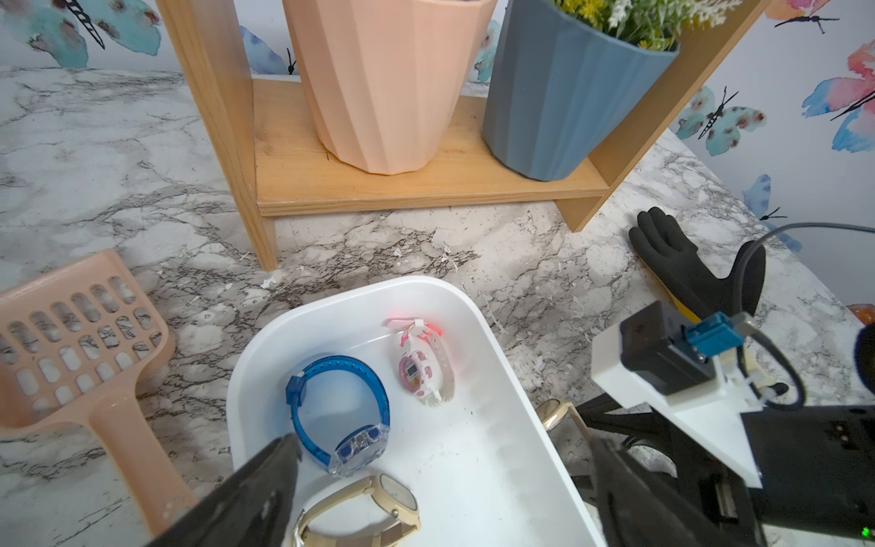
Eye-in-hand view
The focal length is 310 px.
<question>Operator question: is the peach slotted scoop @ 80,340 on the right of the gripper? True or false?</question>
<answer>false</answer>
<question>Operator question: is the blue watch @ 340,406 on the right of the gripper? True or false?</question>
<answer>false</answer>
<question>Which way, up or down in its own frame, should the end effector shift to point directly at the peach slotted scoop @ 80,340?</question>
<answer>down</answer>
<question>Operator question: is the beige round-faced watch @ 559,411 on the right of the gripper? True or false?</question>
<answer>true</answer>
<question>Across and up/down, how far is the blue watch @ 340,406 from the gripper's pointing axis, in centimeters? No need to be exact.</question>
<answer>left: 8 centimeters; down: 10 centimeters</answer>
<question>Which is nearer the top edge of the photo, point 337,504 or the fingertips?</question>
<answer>the fingertips</answer>
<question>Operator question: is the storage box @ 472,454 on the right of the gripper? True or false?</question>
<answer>true</answer>
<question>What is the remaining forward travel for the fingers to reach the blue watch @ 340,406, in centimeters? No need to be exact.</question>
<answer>10 centimeters</answer>
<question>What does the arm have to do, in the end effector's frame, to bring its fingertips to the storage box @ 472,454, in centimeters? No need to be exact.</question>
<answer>right: 2 centimeters; down: 13 centimeters; forward: 9 centimeters</answer>
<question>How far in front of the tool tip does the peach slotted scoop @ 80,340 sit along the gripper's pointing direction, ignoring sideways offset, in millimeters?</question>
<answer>112 millimeters</answer>
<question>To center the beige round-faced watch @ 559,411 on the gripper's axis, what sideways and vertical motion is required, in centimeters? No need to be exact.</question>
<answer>right: 9 centimeters; down: 11 centimeters</answer>
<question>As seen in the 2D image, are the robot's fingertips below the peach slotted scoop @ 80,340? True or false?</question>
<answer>true</answer>
